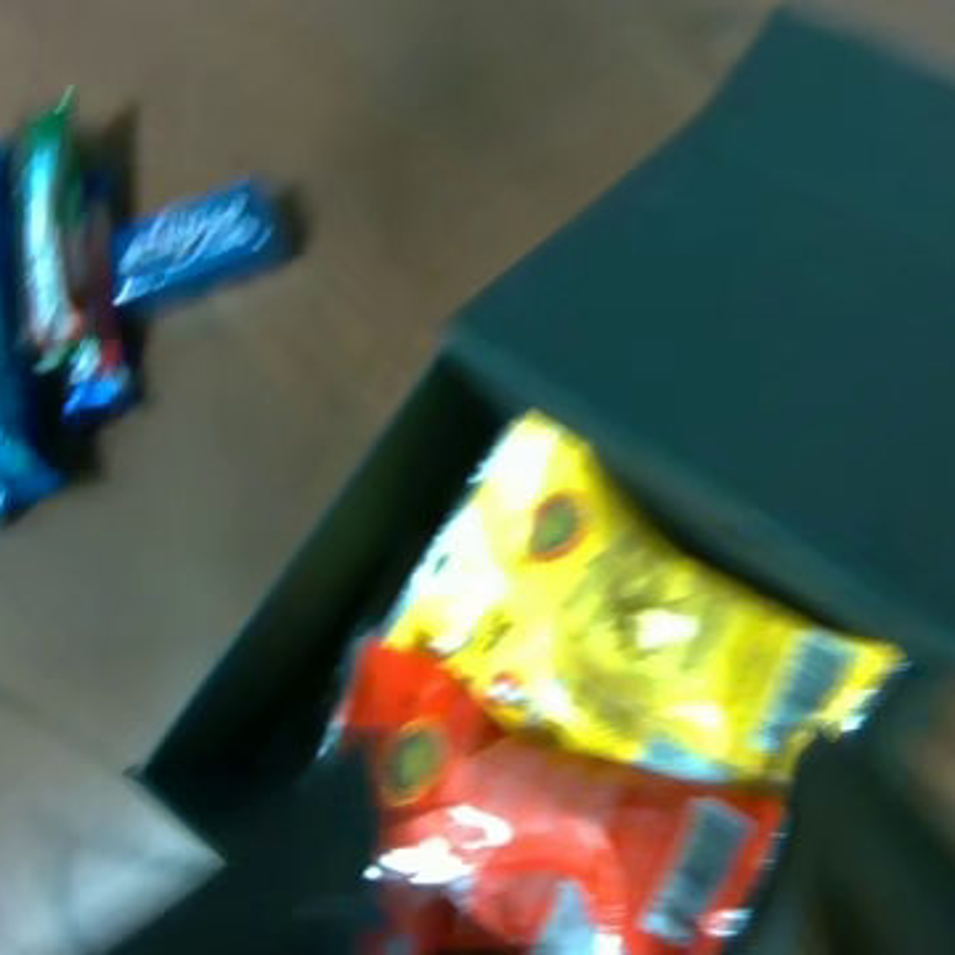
does the tool need to go right to center on the lid
Answer:
Yes
If we only count the gripper's forward direction, how far is the lid from the fingertips? Tell me briefly.
Answer:
Approximately 25 cm.
